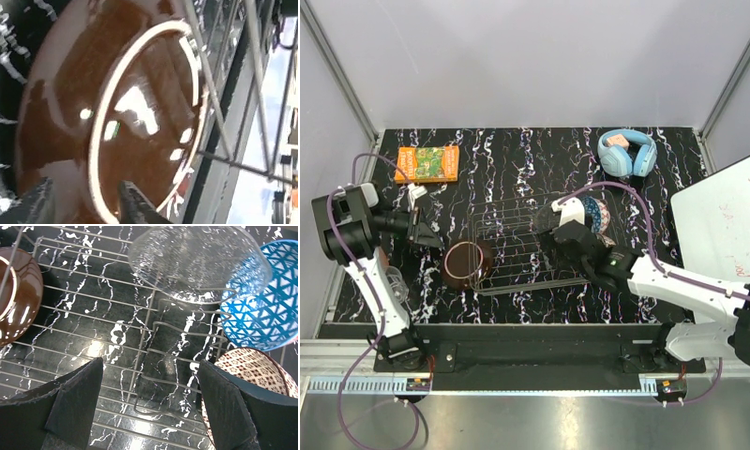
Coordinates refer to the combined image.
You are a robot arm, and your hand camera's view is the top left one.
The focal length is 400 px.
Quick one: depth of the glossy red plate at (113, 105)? Roughly 161 mm
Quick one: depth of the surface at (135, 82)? Roughly 174 mm
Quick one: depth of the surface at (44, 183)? Roughly 135 mm
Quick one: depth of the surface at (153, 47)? Roughly 179 mm
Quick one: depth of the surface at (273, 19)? Roughly 670 mm
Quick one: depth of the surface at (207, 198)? Roughly 435 mm
